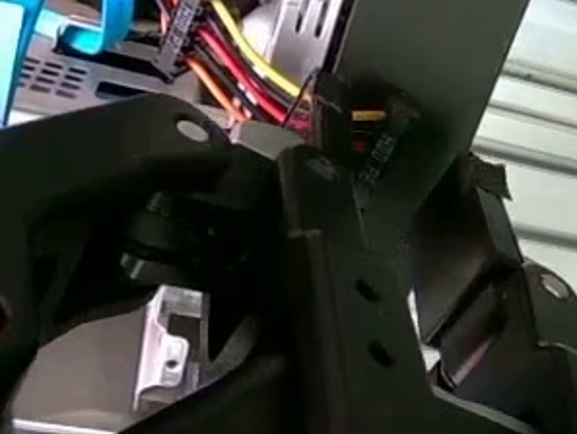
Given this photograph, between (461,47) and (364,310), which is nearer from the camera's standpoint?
(364,310)

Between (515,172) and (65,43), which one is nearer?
(65,43)

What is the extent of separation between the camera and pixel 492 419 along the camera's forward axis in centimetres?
9.2

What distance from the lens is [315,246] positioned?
0.316 feet

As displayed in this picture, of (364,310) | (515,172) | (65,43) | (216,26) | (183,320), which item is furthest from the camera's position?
(515,172)

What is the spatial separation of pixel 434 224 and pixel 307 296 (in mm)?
72

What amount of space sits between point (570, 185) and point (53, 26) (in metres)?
0.267

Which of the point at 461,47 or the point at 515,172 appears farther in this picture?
the point at 515,172

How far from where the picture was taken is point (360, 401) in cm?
7.5

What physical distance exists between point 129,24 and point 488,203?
0.127 metres

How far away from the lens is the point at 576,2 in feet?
1.122

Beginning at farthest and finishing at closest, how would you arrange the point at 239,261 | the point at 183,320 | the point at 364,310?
the point at 183,320, the point at 239,261, the point at 364,310

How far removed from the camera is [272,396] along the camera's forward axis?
0.081 metres

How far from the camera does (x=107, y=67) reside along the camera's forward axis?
0.780 ft

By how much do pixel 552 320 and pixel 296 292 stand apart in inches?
1.82

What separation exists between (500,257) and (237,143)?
0.157 ft

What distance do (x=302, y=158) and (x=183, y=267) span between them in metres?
0.024

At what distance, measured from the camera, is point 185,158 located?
108 millimetres

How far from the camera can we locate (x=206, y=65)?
164 millimetres

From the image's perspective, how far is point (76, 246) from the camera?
3.79 inches

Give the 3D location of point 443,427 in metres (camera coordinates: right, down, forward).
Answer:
(0.016, 0.021, 0.077)

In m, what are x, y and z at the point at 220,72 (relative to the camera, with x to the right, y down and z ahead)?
(-0.014, -0.031, 0.164)

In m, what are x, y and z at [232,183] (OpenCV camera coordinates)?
(-0.008, -0.005, 0.116)
